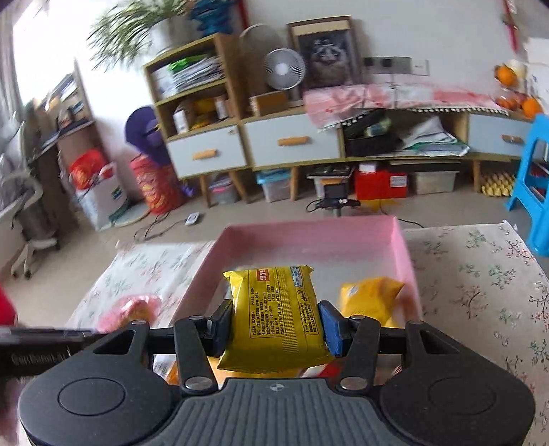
> The yellow snack at 277,319 vs the spot at 59,190, which is nearer the lens?
The yellow snack at 277,319.
> The spot at 270,349 vs the spot at 362,199, which is nearer the lens?
The spot at 270,349.
> The spot at 411,216 vs the spot at 198,132, which is nearer the lens?
The spot at 411,216.
> The spot at 355,120 vs the spot at 107,218, which is nearer the lens?
The spot at 355,120.
> I'd like to know the distance between the yellow snack at 277,319 and the spot at 198,132. In mm, please.
1104 mm.
> How far is the spot at 411,216 located from the spot at 362,199? In mm, please.
227 mm.
> need distance the spot at 59,190 to the spot at 355,120
In mm, please.
2132 mm.
